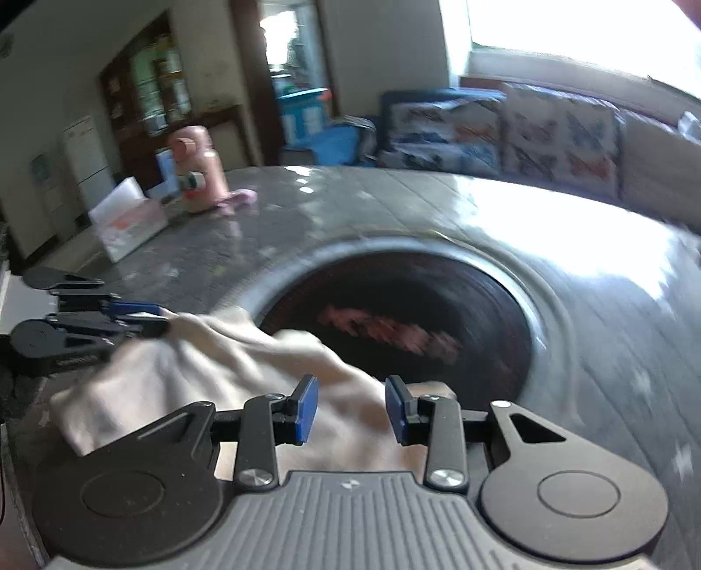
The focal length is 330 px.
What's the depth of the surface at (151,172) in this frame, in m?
3.450
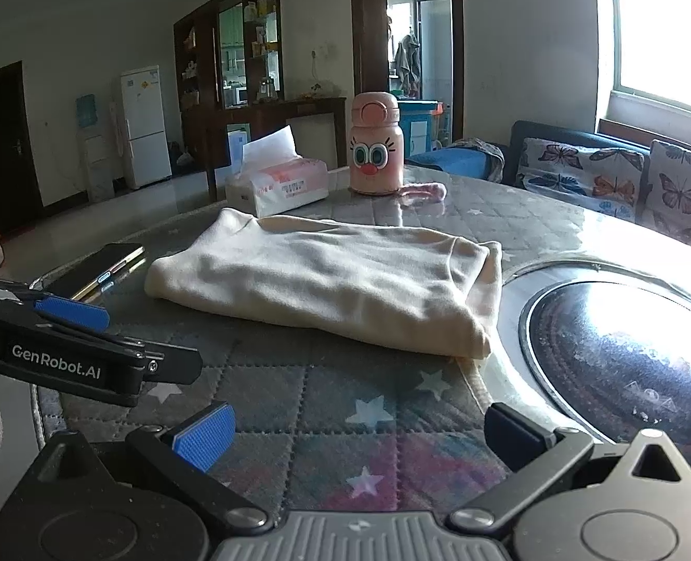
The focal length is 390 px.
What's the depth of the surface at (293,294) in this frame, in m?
0.273
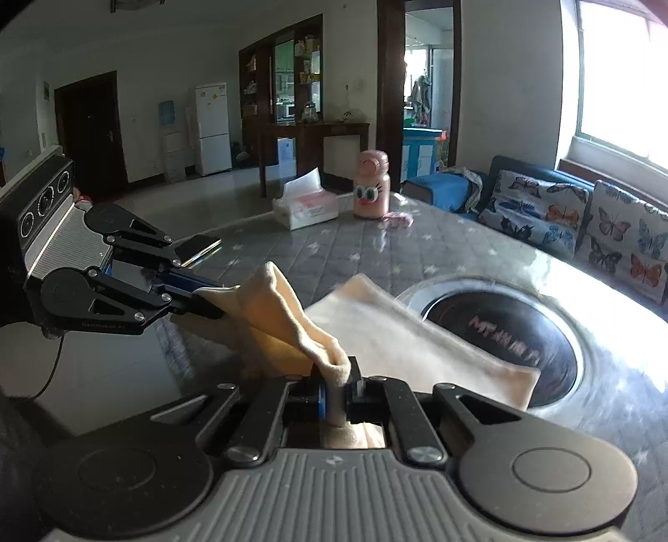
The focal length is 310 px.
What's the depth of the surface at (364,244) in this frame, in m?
0.579
